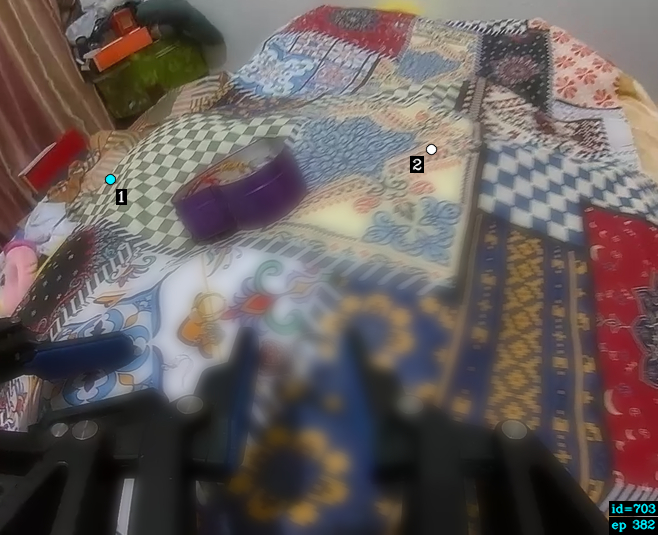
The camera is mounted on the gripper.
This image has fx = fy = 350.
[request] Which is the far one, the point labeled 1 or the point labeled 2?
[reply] the point labeled 1
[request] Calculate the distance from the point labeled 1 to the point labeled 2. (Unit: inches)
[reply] 14.2 inches
